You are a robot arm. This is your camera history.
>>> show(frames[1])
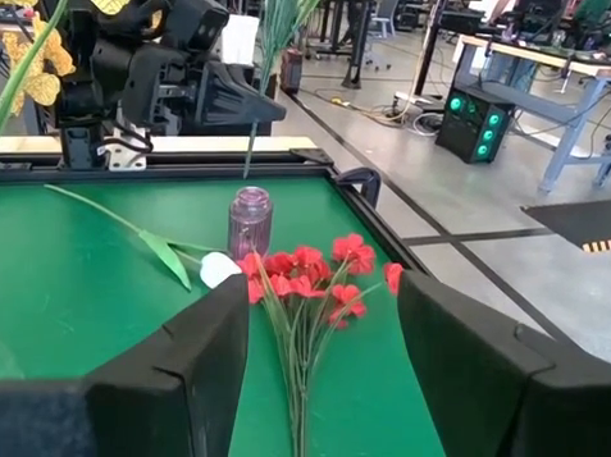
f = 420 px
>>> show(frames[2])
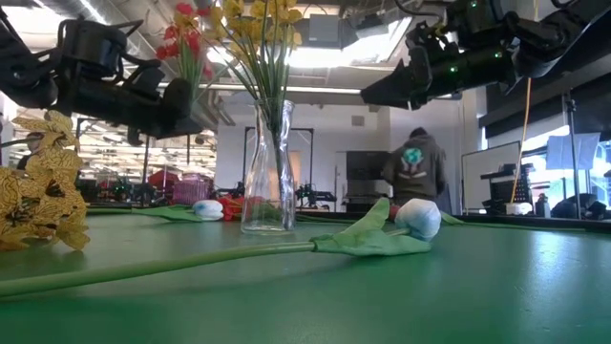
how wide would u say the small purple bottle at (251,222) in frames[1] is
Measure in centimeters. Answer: 4.2 cm
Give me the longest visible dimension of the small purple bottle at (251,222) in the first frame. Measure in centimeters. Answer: 6.9 cm
